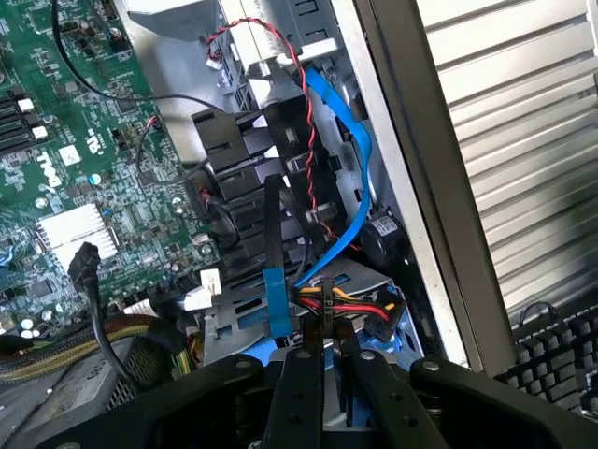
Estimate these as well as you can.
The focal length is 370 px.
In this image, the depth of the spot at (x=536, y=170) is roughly 41.4 cm.
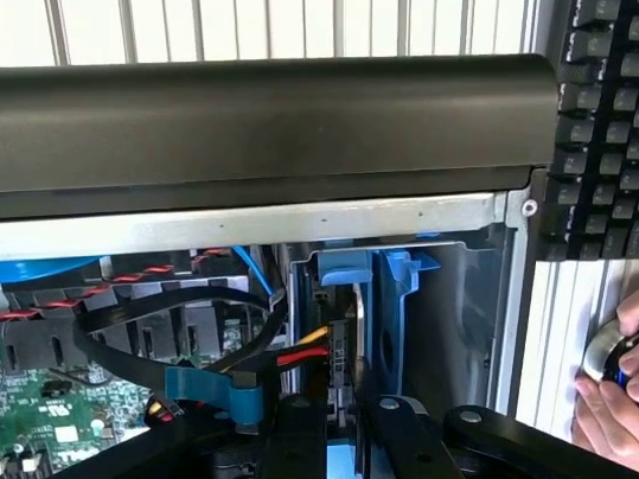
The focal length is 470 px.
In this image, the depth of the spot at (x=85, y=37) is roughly 25.8 cm.
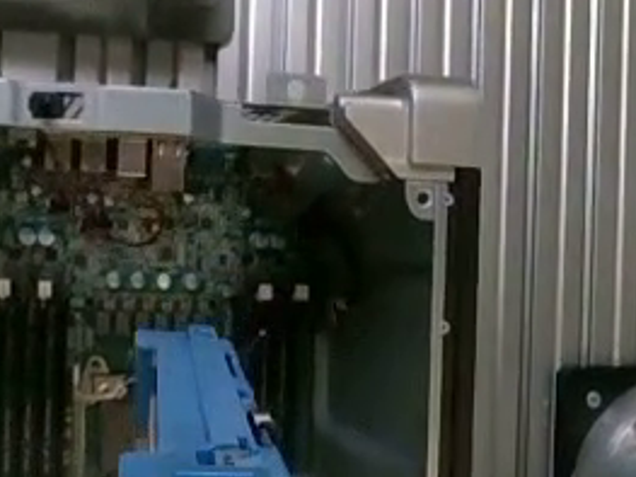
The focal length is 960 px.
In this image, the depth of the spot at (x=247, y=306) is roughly 51.7 cm.
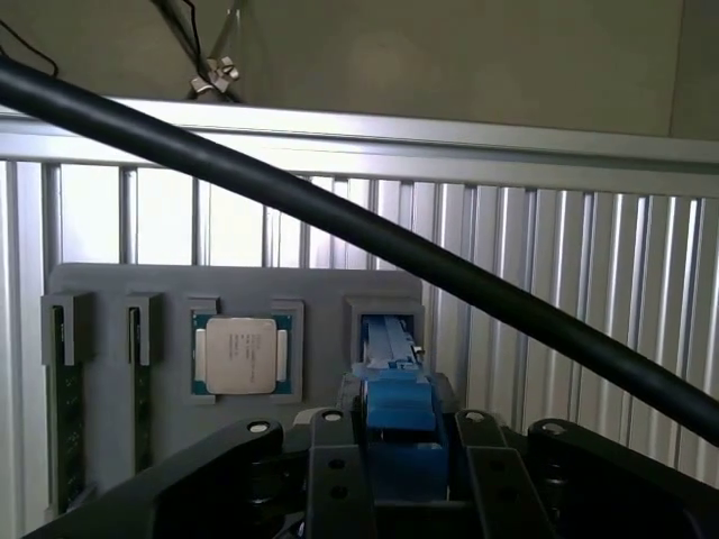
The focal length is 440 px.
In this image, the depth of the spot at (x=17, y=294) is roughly 24.0 cm.
